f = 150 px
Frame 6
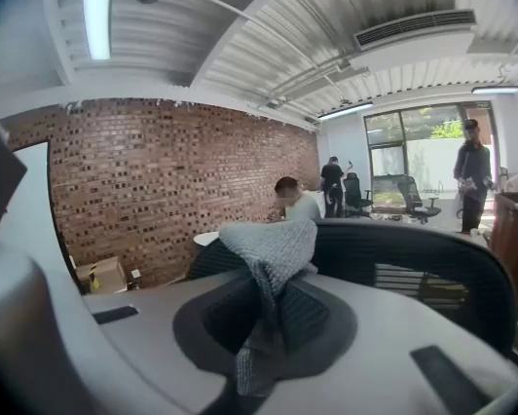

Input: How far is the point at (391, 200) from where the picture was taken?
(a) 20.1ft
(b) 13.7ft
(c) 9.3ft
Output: (c) 9.3ft
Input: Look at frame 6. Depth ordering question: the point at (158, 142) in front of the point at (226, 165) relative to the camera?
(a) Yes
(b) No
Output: (a) Yes
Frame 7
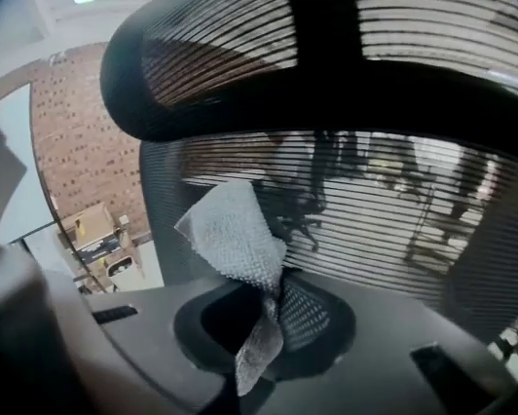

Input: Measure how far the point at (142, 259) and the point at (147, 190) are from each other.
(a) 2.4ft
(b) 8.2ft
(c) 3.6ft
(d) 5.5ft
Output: (d) 5.5ft
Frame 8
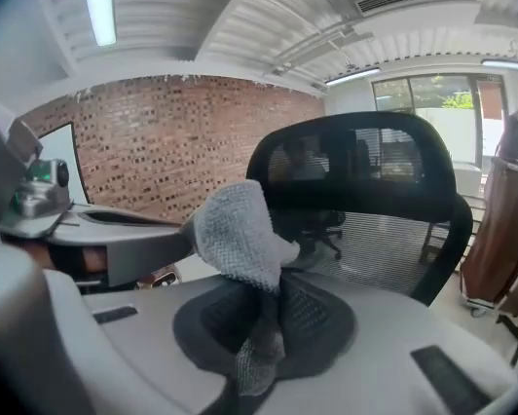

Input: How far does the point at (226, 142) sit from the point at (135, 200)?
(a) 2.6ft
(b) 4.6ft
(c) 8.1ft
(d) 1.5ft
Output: (b) 4.6ft
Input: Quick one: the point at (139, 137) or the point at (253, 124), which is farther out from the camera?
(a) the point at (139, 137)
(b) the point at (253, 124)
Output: (b) the point at (253, 124)
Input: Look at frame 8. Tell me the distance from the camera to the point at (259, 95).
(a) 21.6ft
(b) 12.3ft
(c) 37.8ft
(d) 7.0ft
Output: (d) 7.0ft
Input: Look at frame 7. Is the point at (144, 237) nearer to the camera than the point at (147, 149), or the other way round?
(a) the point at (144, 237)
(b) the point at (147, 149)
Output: (b) the point at (147, 149)
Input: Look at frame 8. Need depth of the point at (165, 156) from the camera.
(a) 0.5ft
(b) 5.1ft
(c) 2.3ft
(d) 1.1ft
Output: (b) 5.1ft
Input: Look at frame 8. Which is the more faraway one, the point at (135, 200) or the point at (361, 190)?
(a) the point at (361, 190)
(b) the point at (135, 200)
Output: (b) the point at (135, 200)
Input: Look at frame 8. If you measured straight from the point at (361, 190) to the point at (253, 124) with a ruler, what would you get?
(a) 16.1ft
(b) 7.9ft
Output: (b) 7.9ft
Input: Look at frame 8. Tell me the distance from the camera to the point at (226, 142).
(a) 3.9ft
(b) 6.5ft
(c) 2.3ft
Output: (b) 6.5ft
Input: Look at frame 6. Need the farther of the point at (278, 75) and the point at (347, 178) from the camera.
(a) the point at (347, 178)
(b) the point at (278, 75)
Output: (a) the point at (347, 178)
